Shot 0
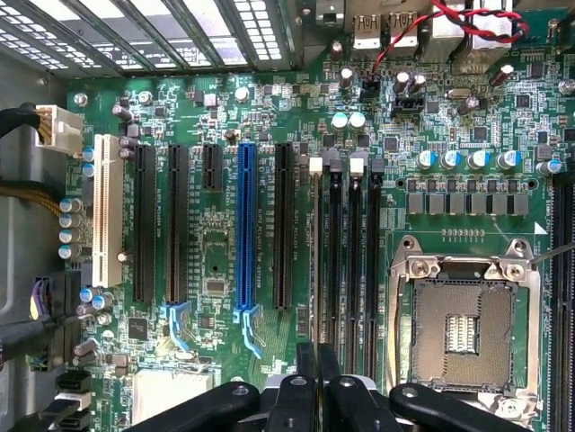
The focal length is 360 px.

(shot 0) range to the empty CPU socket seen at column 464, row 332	18.6 cm
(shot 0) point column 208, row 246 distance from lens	20.5 cm
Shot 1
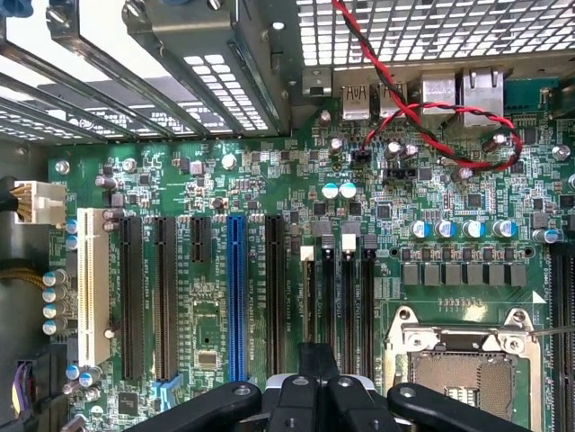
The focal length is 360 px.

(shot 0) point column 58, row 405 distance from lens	20.2 cm
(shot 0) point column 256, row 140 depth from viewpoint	20.2 cm
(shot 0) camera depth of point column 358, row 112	18.6 cm
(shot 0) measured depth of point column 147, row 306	21.0 cm
